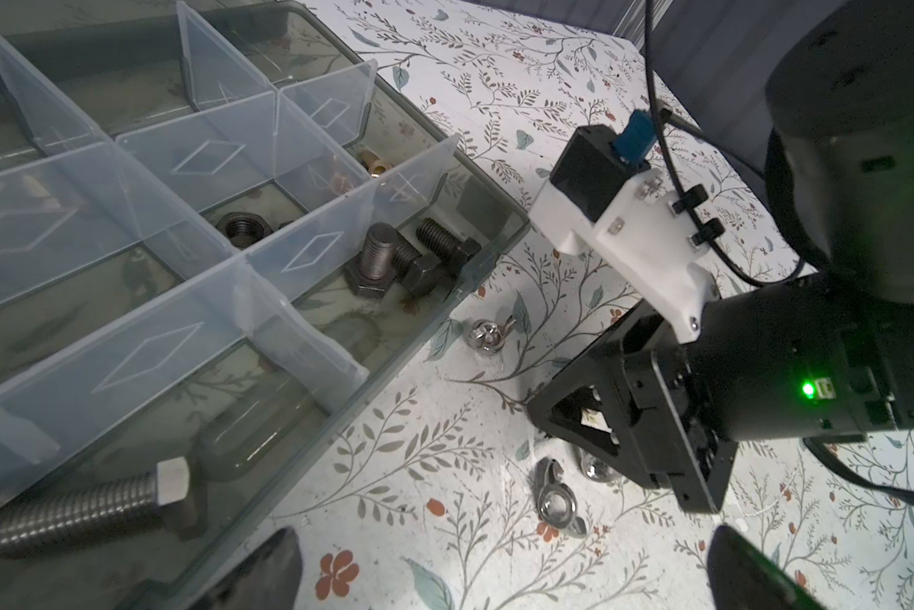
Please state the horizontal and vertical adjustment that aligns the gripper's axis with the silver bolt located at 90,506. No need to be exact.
Left: 13 centimetres, down: 2 centimetres.

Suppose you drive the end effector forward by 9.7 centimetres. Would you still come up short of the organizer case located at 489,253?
Yes.

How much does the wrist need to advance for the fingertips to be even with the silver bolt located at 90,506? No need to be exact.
3 centimetres.

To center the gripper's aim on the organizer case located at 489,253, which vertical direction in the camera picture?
Up.

